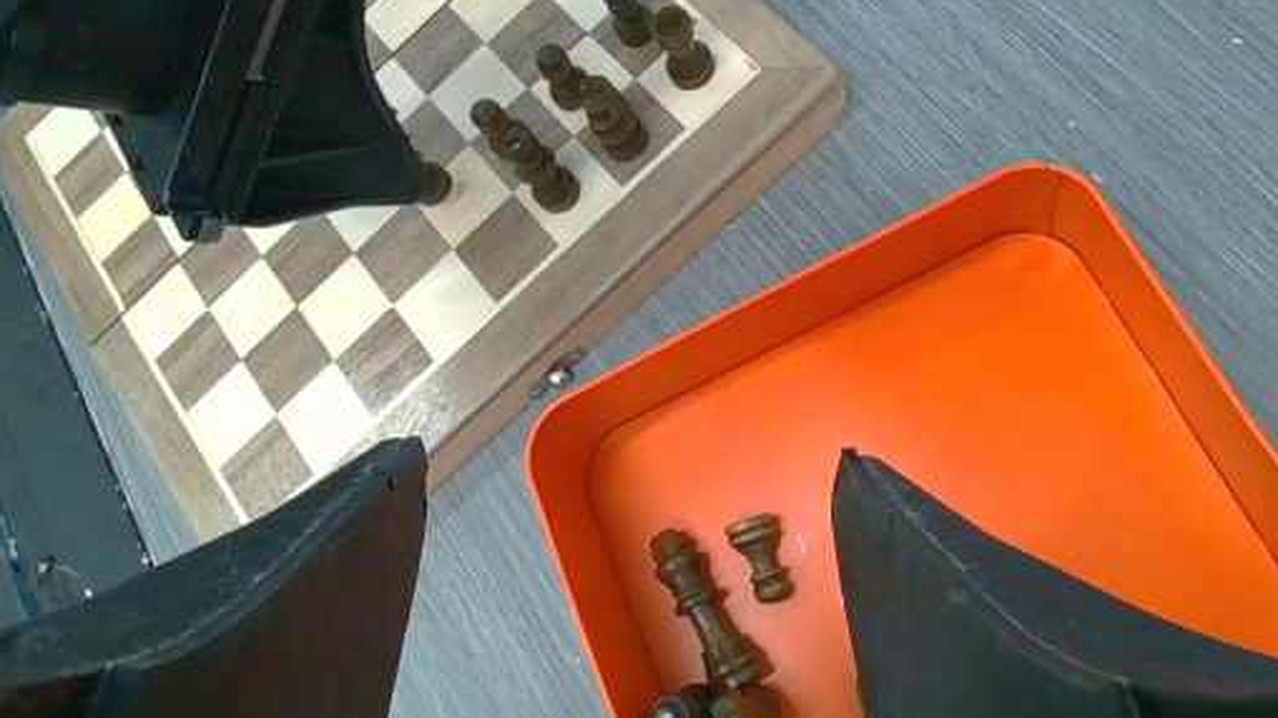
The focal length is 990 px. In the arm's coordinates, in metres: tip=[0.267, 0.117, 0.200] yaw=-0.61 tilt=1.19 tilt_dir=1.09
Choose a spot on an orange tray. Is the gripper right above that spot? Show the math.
Orange tray: at (1143, 402)
Spot straight below the gripper: (796, 569)
Offset right in the image ≈ 0.109 m
Offset up in the image ≈ 0.048 m
Image right, in the arm's axes = (cos(yaw), sin(yaw)) = (cos(-0.61), sin(-0.61)) = (0.820, -0.573)
Image up, in the arm's axes = (-sin(yaw), cos(yaw)) = (0.573, 0.820)
Move = offset right · image right + offset up · image up = 0.109 · (0.820, -0.573) + 0.048 · (0.573, 0.820) = (0.117, -0.023) m
Target = tip + move = (0.267, 0.117) + (0.117, -0.023) = (0.384, 0.094) m
Distance to move = √(0.117² + (-0.023)²) = 0.119 m
Lined up (within 0.02 m)? 0.119 ≥ 0.02, so no
